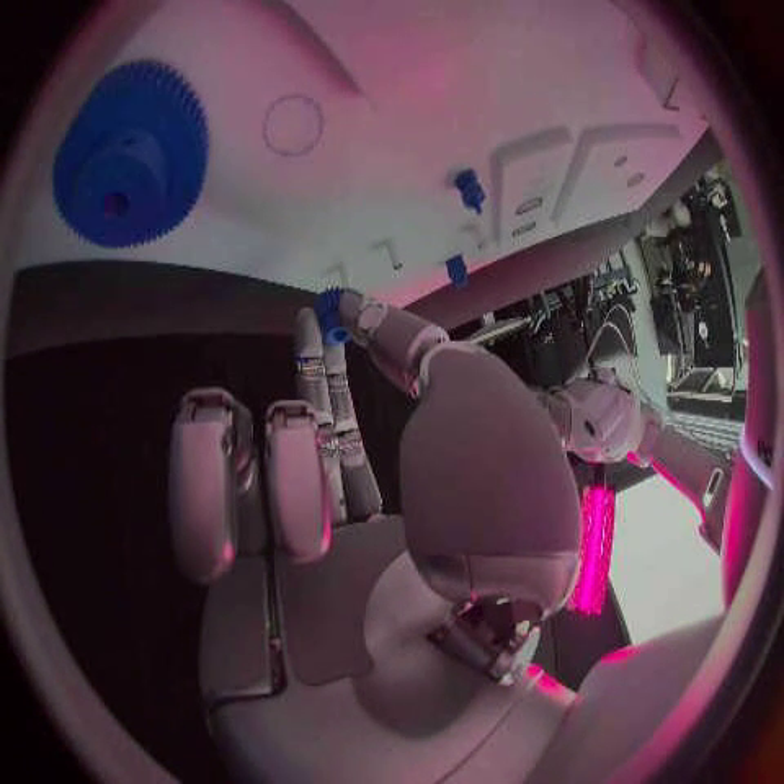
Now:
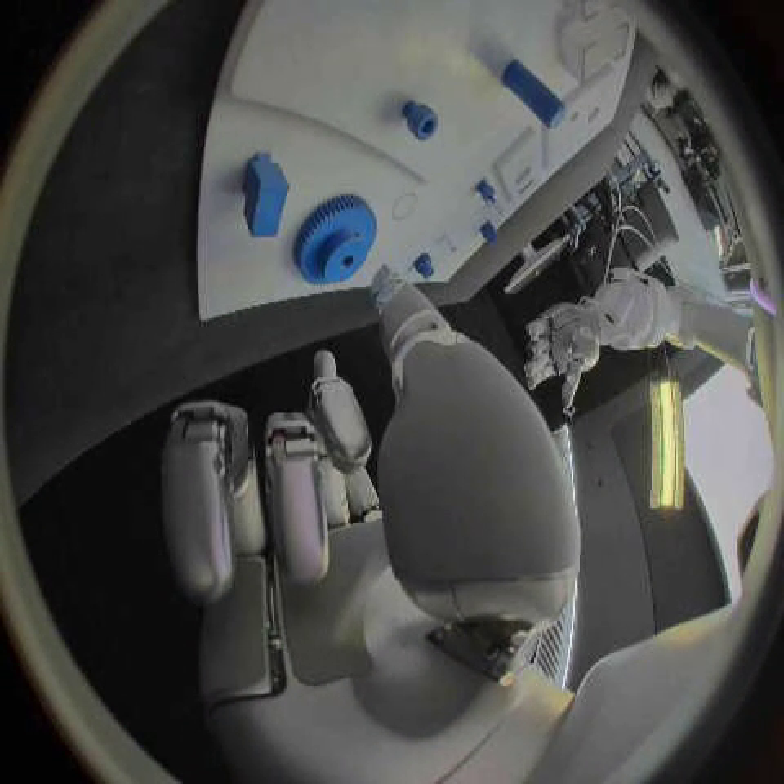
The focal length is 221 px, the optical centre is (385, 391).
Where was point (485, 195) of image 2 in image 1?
[469, 197]
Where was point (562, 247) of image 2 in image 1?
[521, 326]
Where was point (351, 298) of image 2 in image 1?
[227, 286]
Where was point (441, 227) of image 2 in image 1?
[386, 222]
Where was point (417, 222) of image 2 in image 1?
[336, 186]
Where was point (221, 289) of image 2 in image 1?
out of view
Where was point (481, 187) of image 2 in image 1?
[466, 180]
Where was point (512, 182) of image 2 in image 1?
[510, 209]
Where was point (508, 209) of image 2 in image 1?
[490, 252]
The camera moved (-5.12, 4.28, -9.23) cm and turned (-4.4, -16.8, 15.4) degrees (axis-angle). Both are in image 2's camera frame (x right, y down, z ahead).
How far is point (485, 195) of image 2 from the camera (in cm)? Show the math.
Match in image 1: (469, 197)
Lens distortion: too large to triangulate
Depth ≈ 17.7 cm
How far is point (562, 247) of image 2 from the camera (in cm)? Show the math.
Match in image 1: (521, 326)
Lens distortion: too large to triangulate
Depth ≈ 107.3 cm
